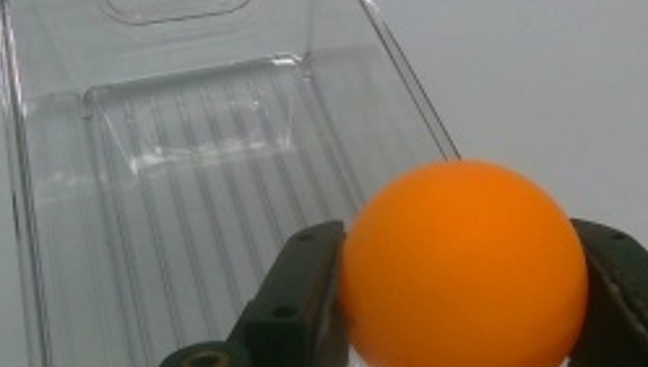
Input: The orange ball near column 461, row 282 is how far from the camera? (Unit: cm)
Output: 6.6 centimetres.
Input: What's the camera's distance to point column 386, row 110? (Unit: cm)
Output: 25.0 centimetres, roughly.
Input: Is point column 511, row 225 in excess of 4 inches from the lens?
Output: No.
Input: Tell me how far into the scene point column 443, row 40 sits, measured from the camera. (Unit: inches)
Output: Point column 443, row 40 sits about 10.9 inches away.
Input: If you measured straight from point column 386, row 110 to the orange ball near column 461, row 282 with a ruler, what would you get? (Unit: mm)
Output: 189 millimetres
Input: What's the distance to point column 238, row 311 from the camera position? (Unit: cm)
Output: I'd say 19.5 centimetres.
